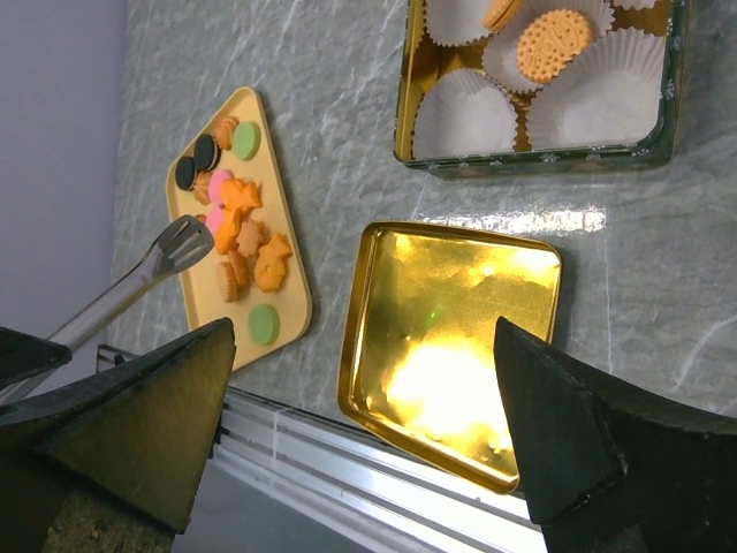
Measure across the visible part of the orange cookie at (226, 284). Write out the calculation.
Actual span ~ 4.6 cm
Edges: (226, 262), (226, 302)
Apparent span = 302 - 262 = 40 px
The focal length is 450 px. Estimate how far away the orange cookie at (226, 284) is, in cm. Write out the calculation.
Depth = focal length * actual span / apparent span = 450 * 4.6 / 40 = 51.8 cm
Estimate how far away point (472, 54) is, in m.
0.33
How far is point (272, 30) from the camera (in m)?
0.52
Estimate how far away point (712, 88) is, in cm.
25.4
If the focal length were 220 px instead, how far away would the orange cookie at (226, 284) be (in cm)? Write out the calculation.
Depth = focal length * actual span / apparent span = 220 * 4.6 / 40 = 25.3 cm
